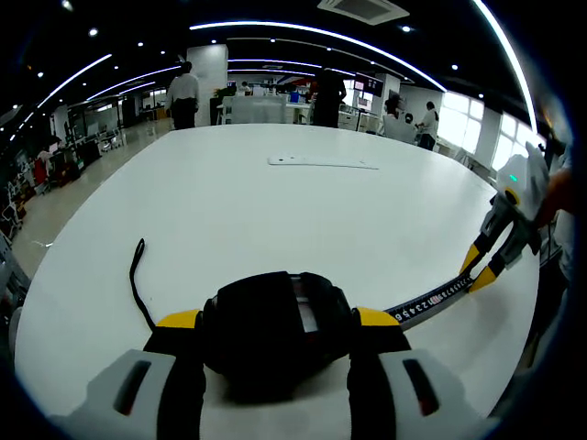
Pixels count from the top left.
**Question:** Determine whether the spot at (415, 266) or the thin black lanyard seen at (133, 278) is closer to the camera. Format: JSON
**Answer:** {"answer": "thin black lanyard seen at (133, 278)"}

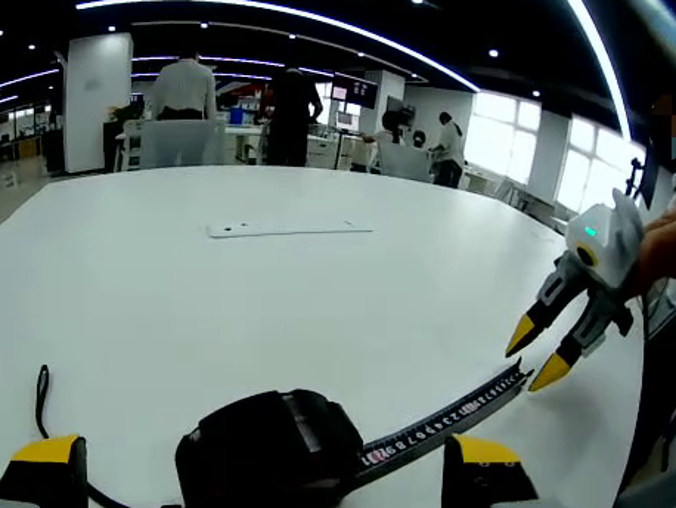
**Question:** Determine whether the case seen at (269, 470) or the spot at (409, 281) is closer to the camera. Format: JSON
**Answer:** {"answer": "case seen at (269, 470)"}

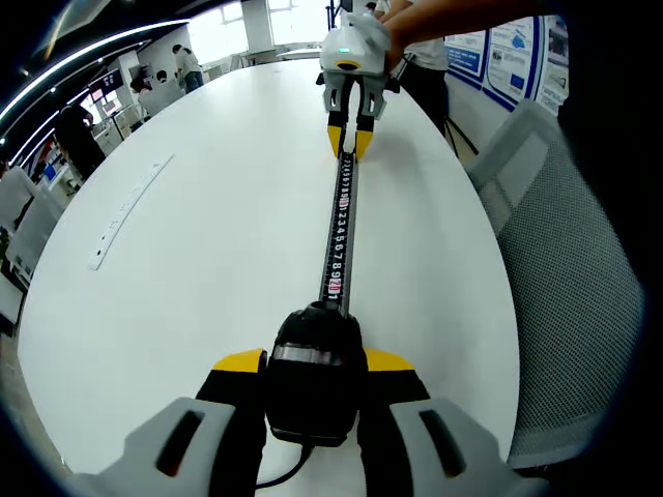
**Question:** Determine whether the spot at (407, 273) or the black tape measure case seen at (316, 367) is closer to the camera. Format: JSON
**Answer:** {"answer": "black tape measure case seen at (316, 367)"}

